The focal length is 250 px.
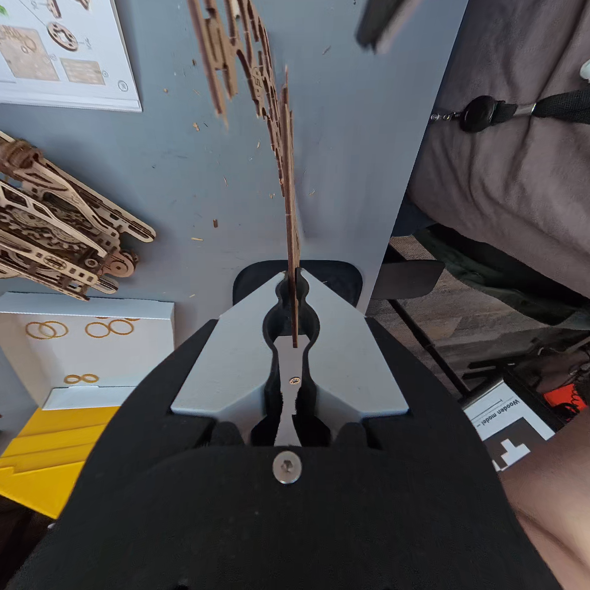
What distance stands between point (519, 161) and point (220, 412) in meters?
0.346

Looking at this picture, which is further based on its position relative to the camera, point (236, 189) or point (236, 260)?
point (236, 260)

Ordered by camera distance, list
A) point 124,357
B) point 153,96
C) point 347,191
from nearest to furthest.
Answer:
point 153,96
point 347,191
point 124,357

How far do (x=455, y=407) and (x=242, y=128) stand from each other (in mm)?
260

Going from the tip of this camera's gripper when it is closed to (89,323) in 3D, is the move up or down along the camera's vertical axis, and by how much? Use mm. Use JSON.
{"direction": "down", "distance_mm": 51}

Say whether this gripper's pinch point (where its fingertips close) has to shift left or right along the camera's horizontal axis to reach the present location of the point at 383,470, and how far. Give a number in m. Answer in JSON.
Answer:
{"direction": "right", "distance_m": 0.018}

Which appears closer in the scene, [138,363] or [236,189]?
[236,189]

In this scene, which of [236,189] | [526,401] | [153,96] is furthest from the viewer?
[526,401]

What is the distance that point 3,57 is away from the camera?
17.0 centimetres

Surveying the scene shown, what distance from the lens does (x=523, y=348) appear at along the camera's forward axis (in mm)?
2233

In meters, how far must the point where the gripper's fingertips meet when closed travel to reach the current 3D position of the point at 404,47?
0.233

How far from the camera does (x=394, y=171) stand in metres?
0.282

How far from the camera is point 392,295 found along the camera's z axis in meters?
0.557

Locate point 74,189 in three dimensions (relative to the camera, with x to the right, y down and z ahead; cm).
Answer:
(-17.6, -8.4, 19.7)

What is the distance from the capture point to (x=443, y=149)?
1.025 ft

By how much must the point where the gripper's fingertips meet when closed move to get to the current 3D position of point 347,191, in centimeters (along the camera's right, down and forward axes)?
(6.1, -10.5, 13.2)

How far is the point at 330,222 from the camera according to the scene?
0.998 ft

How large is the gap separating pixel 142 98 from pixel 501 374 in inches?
31.72

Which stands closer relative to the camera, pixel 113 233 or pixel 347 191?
pixel 113 233

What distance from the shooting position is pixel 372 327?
0.092m

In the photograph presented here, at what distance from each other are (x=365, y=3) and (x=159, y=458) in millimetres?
312

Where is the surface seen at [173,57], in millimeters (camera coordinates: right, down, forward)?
(-94, -182, 190)

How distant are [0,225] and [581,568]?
49.3 cm

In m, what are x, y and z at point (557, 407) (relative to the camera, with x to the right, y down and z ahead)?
(2.710, 1.158, 2.552)

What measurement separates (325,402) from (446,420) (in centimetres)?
3.0

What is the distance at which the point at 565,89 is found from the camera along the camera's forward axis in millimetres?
209

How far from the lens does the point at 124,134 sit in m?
0.212
